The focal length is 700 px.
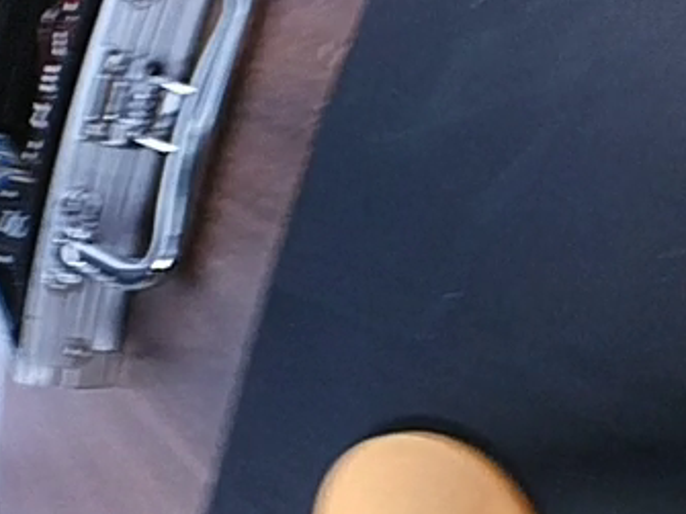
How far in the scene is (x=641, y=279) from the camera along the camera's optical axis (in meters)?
0.089

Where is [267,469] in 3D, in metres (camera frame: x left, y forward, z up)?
(0.017, 0.147, -0.046)

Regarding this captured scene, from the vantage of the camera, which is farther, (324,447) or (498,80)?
(324,447)

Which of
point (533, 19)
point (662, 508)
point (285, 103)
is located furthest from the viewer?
point (285, 103)

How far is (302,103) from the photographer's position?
164mm

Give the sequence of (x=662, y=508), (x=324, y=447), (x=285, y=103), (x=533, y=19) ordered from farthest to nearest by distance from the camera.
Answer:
(x=285, y=103) → (x=324, y=447) → (x=533, y=19) → (x=662, y=508)

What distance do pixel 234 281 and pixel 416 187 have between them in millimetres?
71

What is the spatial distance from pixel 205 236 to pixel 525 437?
118 millimetres

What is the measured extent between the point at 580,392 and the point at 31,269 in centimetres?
18.4

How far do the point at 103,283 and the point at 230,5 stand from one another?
101 mm

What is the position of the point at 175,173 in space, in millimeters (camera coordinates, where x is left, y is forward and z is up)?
(47, 190, 23)

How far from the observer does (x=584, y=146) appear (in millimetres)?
98

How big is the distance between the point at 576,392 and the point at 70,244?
6.46 inches

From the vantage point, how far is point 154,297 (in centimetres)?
21.6

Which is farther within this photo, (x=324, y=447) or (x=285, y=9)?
(x=285, y=9)

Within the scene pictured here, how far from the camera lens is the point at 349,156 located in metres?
0.139

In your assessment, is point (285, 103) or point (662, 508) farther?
point (285, 103)

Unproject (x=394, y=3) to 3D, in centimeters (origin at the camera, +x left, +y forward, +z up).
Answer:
(-0.9, 13.4, 5.1)

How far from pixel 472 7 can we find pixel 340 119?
0.038 metres

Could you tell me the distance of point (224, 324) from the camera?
0.592 feet

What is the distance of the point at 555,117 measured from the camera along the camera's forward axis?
102mm

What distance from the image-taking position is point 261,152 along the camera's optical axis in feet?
0.575

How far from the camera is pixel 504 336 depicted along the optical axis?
10.6 cm
